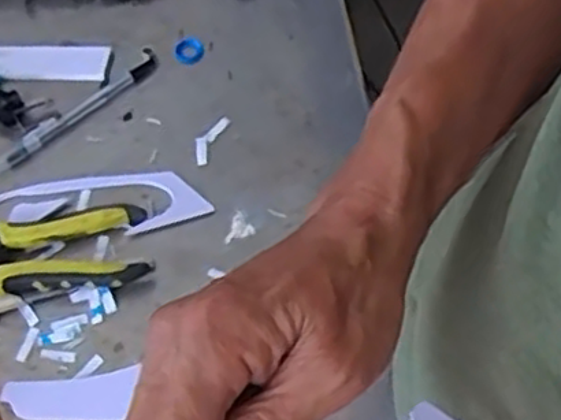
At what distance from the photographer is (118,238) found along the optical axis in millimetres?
590

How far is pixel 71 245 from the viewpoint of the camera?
59.0 cm

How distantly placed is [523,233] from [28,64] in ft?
1.61

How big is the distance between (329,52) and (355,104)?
0.06 metres

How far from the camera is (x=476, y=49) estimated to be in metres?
0.35

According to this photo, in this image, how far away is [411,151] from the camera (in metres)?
0.32

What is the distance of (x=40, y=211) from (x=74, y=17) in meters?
0.20

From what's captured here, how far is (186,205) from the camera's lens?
1.966ft

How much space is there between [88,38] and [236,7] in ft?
0.40

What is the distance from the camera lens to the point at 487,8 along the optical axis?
356 millimetres

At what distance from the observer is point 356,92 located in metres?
0.65

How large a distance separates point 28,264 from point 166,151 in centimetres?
13.7

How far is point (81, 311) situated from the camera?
561mm

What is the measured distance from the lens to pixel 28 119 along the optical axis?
64.9cm

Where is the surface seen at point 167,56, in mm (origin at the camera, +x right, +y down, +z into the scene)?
(-90, -120, 688)

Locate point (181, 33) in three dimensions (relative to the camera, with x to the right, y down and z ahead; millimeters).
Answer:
(-80, -140, 698)

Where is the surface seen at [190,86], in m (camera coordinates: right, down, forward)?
(-0.070, -0.094, 0.671)
